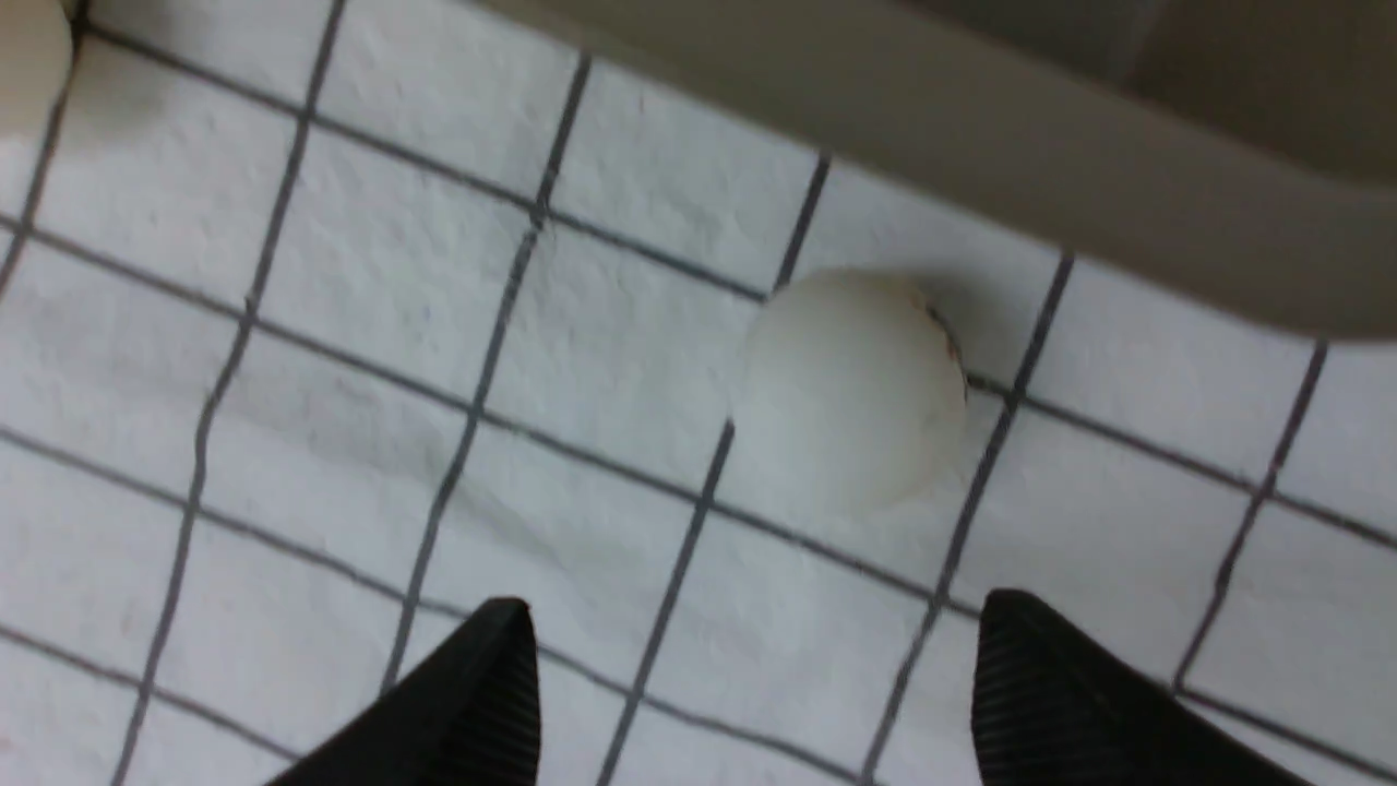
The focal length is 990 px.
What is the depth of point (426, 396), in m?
0.195
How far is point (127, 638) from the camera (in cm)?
20.5
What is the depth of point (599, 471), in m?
0.194
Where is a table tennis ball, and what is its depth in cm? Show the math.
Location: (851, 396)
Edge pixels: (849, 271), (849, 512)
Size in the image = 512 − 271 = 241 px
Real size ≈ 4.0 cm
Depth = focal length × real size / size in the image = 990 × 4.0 / 241 = 16.4 cm
